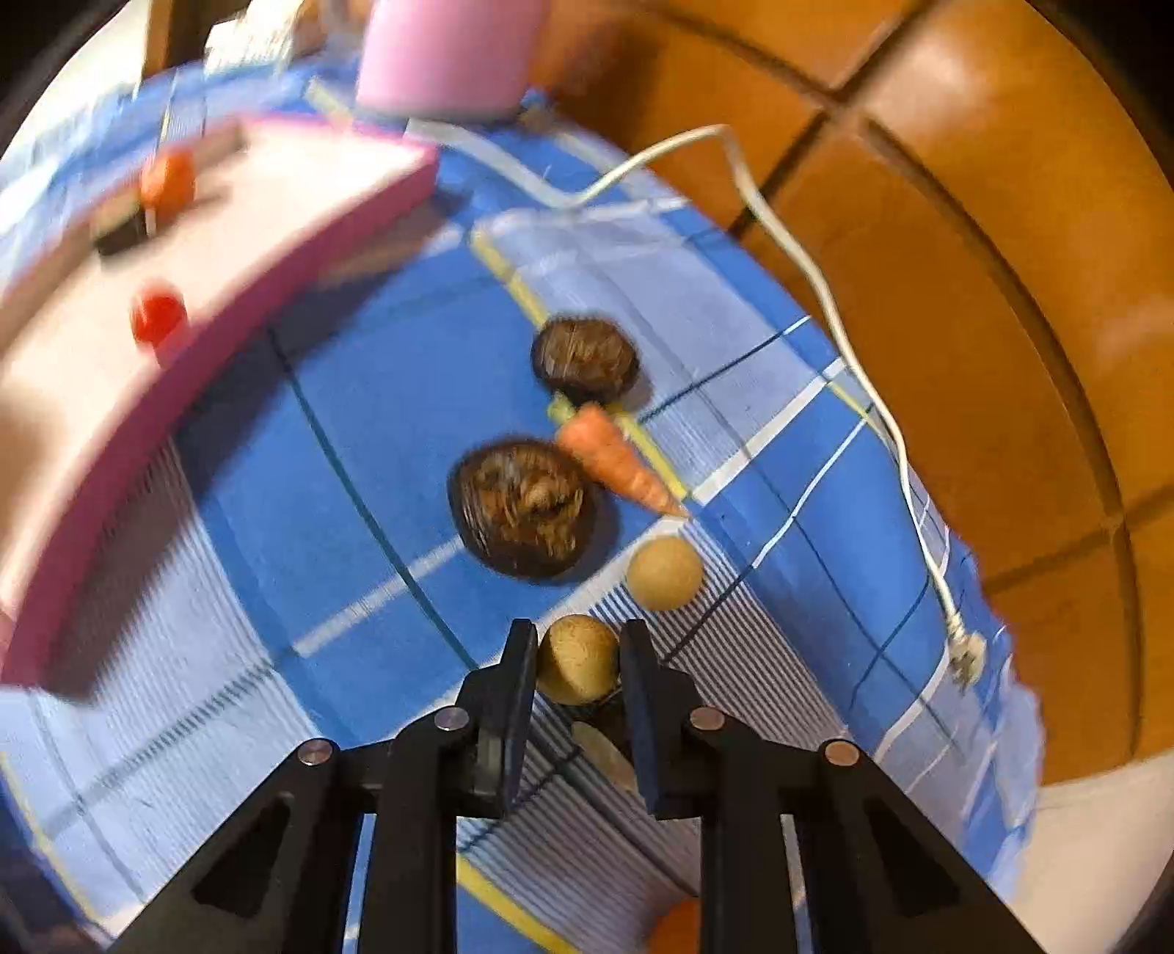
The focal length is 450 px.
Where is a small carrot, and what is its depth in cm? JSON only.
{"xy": [616, 458], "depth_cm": 16.0}
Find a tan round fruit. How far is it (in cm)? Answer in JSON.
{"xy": [577, 658], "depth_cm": 11.9}
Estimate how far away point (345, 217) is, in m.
0.140
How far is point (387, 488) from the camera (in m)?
0.139
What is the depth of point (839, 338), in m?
0.256
